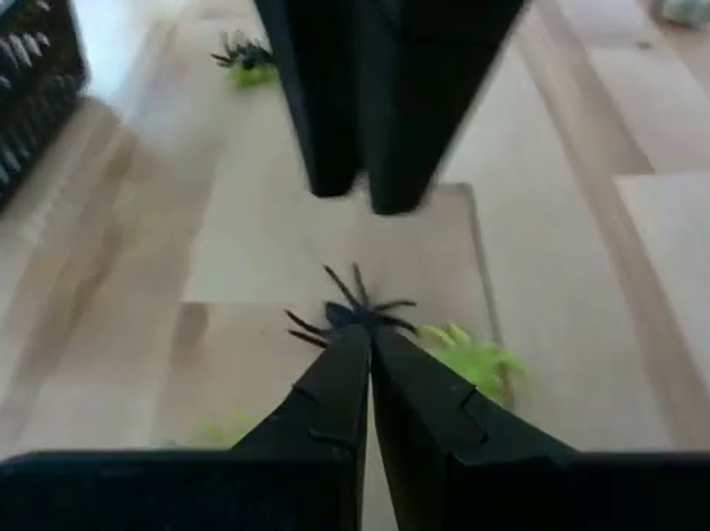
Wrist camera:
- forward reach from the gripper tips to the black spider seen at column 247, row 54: 134 mm
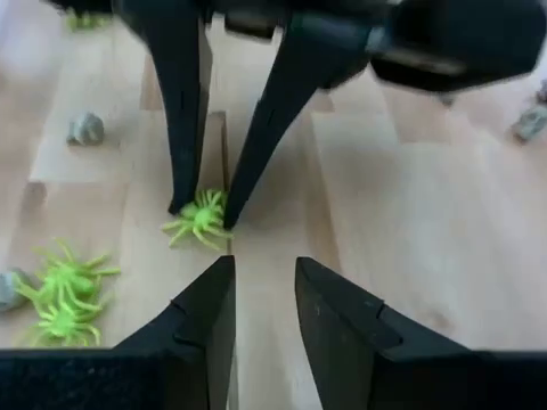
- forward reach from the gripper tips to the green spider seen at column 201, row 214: 43 mm
